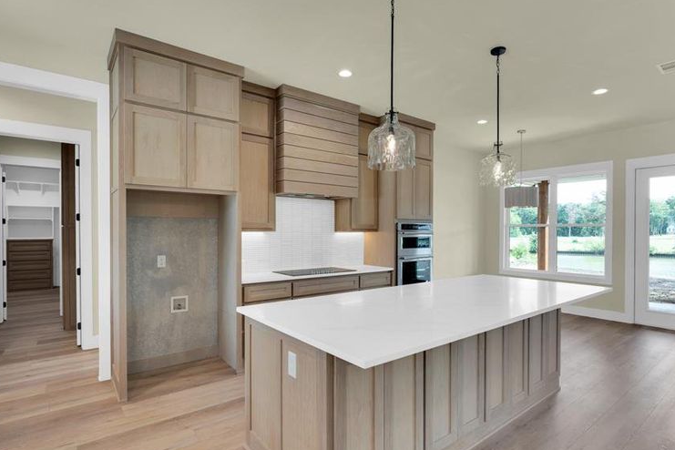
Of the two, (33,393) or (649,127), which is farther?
(649,127)

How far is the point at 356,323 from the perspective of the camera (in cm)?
179

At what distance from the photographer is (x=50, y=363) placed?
12.5ft

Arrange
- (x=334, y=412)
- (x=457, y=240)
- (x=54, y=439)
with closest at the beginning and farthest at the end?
(x=334, y=412) < (x=54, y=439) < (x=457, y=240)

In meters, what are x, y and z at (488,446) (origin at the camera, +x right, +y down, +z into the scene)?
(0.94, 1.37, 2.23)

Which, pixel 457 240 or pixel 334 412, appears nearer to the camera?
pixel 334 412

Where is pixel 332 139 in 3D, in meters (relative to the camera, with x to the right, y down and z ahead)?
(-0.05, -0.94, 4.24)

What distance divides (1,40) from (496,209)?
6.65 meters

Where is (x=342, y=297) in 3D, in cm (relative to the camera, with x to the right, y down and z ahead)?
(4, 49, 253)

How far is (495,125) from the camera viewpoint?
5196mm

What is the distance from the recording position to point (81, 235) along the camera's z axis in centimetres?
443

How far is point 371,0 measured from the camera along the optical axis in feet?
7.99

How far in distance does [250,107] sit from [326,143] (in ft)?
2.83

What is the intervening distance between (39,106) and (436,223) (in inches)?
205

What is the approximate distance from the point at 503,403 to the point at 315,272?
2.25 m

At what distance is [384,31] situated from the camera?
9.17ft

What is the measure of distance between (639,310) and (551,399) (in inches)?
130

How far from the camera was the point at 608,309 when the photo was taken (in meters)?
5.25

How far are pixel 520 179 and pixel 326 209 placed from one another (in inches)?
140

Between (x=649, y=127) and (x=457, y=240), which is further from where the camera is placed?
(x=457, y=240)

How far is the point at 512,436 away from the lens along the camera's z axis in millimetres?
2329

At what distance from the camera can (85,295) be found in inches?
171

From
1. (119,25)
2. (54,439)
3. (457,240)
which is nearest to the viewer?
(54,439)
